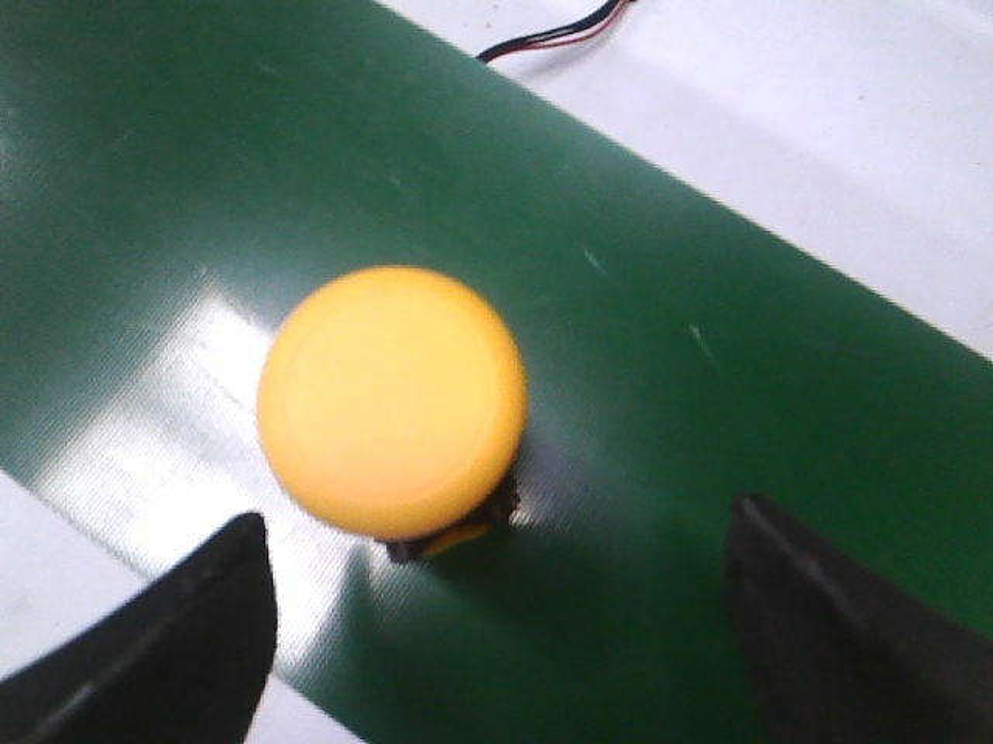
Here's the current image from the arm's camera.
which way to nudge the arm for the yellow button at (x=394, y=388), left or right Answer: left
